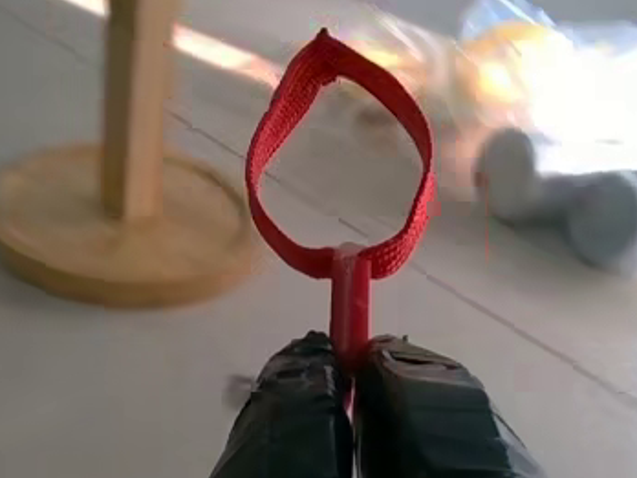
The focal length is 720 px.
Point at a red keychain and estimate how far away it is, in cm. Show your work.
Position in the image: (326, 61)
Edge pixels: (247, 155), (418, 240)
Size in pixels = sqrt((418 - 247)^2 + (240 - 155)^2) = 191 px
Real size: about 2.9 cm
Distance from the camera = focal length * real size / size in pixels = 720 * 2.9 / 191 = 10.9 cm
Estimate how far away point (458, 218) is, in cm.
39.3
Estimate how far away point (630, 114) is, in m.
0.421
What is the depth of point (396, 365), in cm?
8.3
